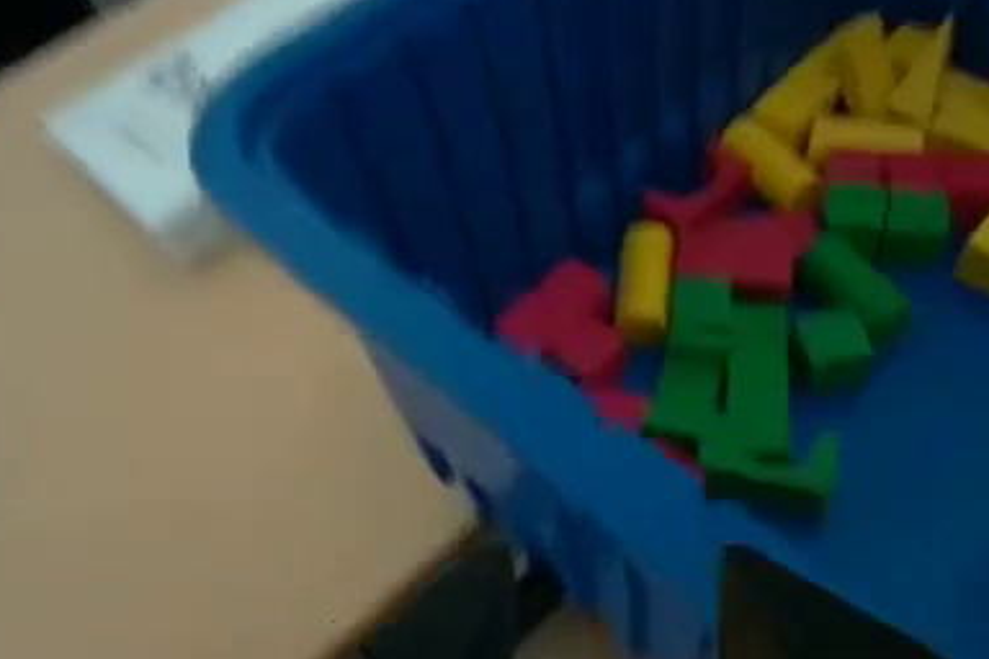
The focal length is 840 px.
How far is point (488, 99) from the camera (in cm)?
34.5
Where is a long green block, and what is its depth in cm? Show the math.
Location: (681, 418)
Edges: (654, 391), (720, 401)
Span in the image = √((720 - 654)² + (401 - 391)²) = 67 px
Real span ≈ 3.3 cm
Depth = focal length · real span / span in the image = 840 · 3.3 / 67 = 41.4 cm
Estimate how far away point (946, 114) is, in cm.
46.5
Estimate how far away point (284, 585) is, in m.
0.443
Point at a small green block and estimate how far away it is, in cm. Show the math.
Location: (858, 204)
Edges: (856, 184), (856, 248)
Span in the image = 248 - 184 = 64 px
Real span ≈ 3.6 cm
Depth = focal length · real span / span in the image = 840 · 3.6 / 64 = 47.2 cm
